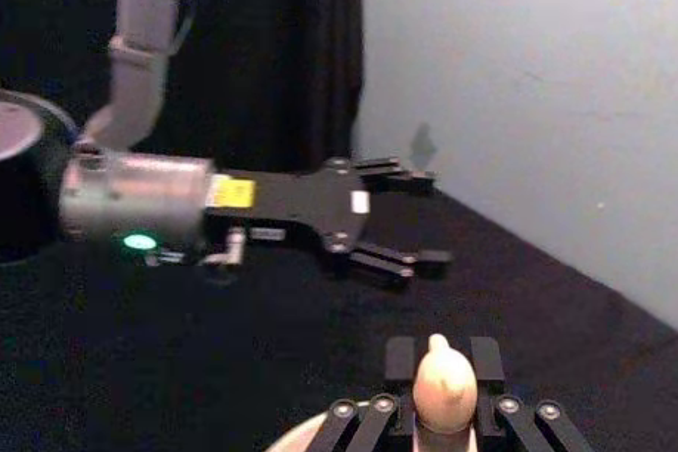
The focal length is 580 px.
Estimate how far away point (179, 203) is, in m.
0.335
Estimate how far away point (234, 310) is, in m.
0.488
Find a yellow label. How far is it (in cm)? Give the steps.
Location: (232, 192)
Edges: (214, 192), (254, 192)
Apparent size = 254 - 214 = 40 px
Actual size ≈ 2.3 cm
Distance from the camera = focal length * actual size / apparent size = 580 * 2.3 / 40 = 33.4 cm
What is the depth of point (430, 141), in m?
0.835
